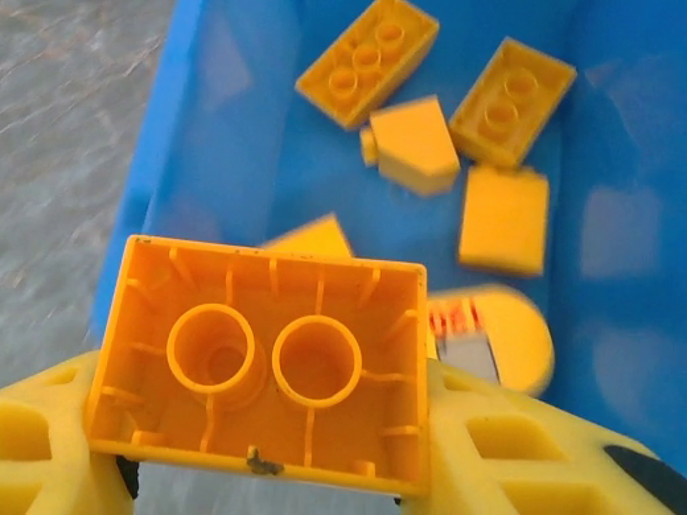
From the camera's view, compared with the small orange plastic rectangular brick at pixel (506, 108), is the orange lego at pixel (374, 56) right or left?
Options: left | right
-> left
Is the orange lego at pixel (374, 56) too wide to fit between gripper fingers opened all the way to 0.8 inches?
Options: No | Yes
-> Yes
Is the small orange plastic rectangular brick at pixel (506, 108) under 2 inches across?
Options: No | Yes
-> Yes
